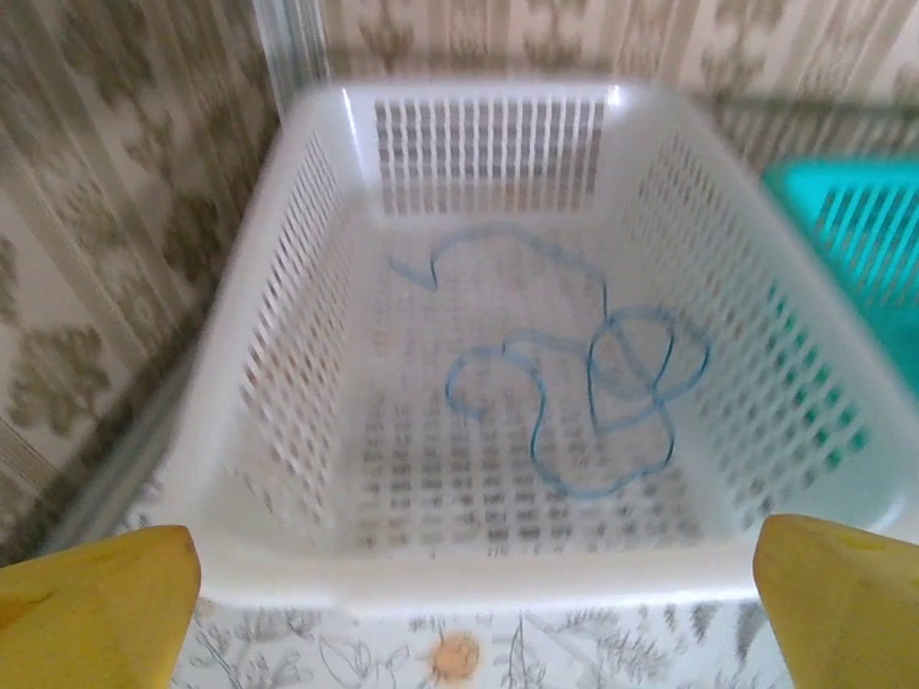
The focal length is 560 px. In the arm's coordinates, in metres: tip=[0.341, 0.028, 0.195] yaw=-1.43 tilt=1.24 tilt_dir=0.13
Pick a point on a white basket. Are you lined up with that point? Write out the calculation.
White basket: pixel (432, 576)
Going straight down, the gripper lands: below the picture
Gap right in the picture ≈ -0.010 m
Gap up in the picture ≈ 0.026 m
Picture right, in the arm's axes = (cos(yaw), sin(yaw)) = (cos(-1.43), sin(-1.43)) = (0.140, -0.990)
Picture up, in the arm's axes = (-sin(yaw), cos(yaw)) = (0.990, 0.140)
Move = gap right × picture right + gap up × picture up = -0.010 × (0.140, -0.990) + 0.026 × (0.990, 0.140) = (0.024, 0.014) m
Goal = tip + move = (0.341, 0.028) + (0.024, 0.014) = (0.365, 0.042) m
Length of the move = √(0.024² + 0.014²) = 0.028 m
Lined up (within 0.02 m)? 0.028 ≥ 0.02, so no
